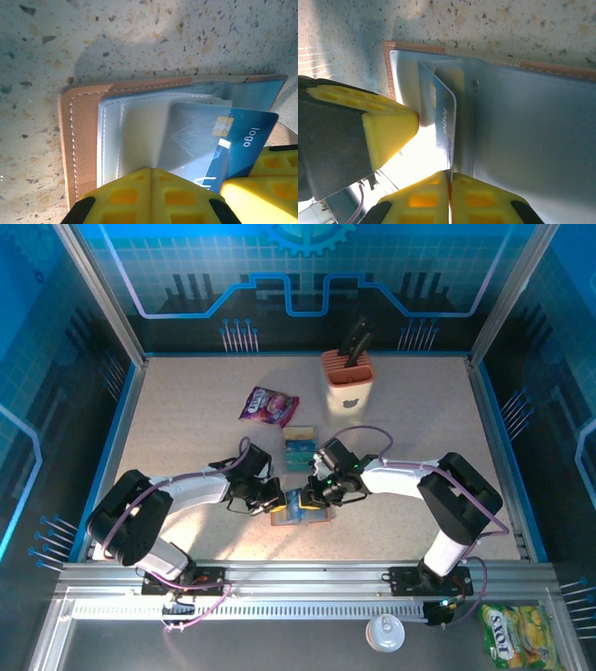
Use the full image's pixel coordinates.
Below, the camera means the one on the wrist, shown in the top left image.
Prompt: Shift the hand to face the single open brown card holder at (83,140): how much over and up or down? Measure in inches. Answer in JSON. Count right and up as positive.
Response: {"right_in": -1.0, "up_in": 1.2}

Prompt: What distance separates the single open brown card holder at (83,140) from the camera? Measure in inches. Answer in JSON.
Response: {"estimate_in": 2.7}

